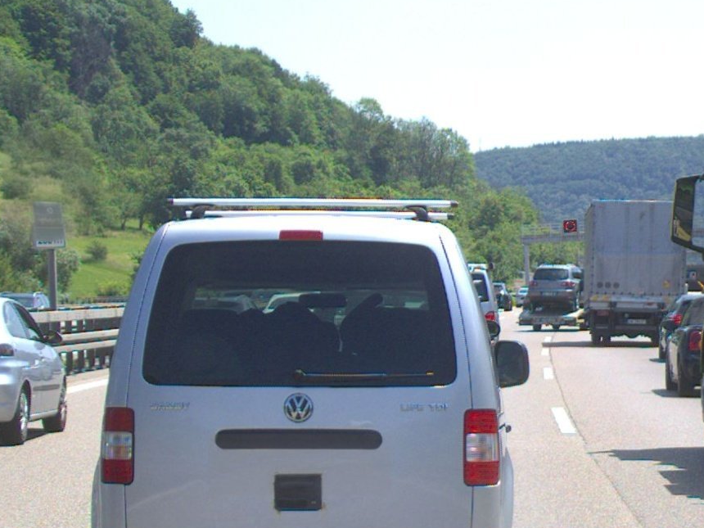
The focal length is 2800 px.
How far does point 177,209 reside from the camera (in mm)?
11736

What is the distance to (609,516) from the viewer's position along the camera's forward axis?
18.5 meters

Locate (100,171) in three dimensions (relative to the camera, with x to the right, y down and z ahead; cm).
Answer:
(-476, -173, 5336)

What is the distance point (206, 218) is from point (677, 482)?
32.4 ft

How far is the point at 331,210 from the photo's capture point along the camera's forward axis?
1181 cm

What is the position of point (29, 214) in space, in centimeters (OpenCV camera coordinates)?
(-606, -94, 5319)

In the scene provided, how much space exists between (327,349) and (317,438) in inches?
23.4

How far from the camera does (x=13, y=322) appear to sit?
86.7ft

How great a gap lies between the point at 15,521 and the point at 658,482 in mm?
5792

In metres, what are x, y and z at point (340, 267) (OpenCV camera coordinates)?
(-0.05, 0.01, 12.97)

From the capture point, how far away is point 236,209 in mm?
11793

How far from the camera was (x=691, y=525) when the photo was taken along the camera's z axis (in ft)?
59.0

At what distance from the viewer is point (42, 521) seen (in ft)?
60.1

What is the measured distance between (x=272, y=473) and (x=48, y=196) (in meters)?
43.0

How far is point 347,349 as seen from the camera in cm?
1122

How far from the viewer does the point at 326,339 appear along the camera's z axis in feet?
37.9
